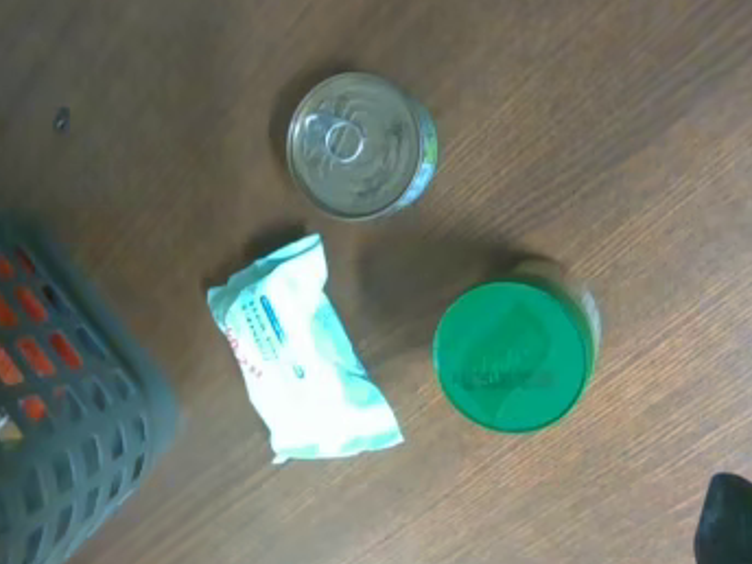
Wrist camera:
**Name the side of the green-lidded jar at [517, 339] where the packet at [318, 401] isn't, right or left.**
Right.

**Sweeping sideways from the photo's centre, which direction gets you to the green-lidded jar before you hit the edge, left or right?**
Right.

